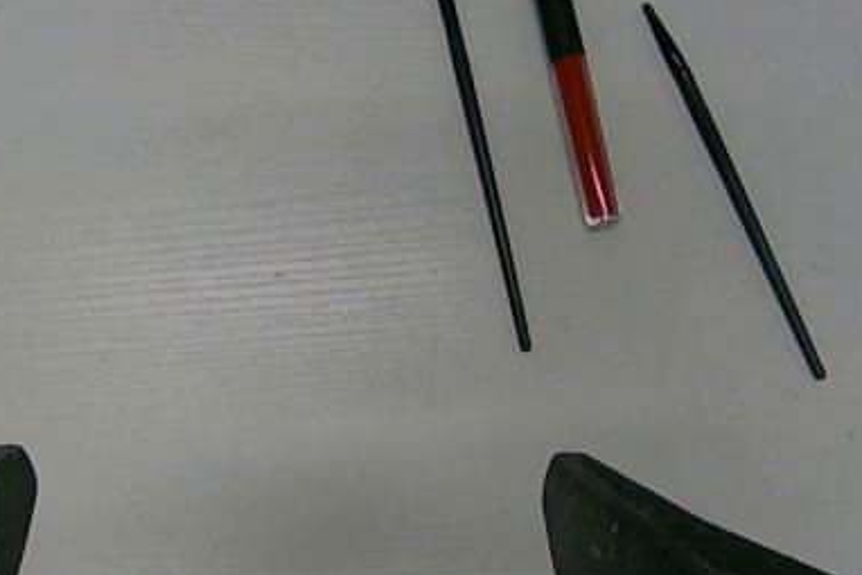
[request] Suppose a detector swapped the horizontal pixel positions of the black pencil @ column 732, row 190 and the red tube @ column 578, row 93, with x growing rightward. Would the x-value it gives the red tube @ column 578, row 93 be too large or too small?
[reply] too large
[request] Poking the black pencil @ column 732, row 190 so it drifts toward the black brush @ column 479, row 149: left or right side, as the camera sees it?
[reply] right
[request] Suppose two grippers wait at opposite side edges of the image. Which one, right or left, has the shorter reach to the red tube @ column 578, row 93?
[reply] right
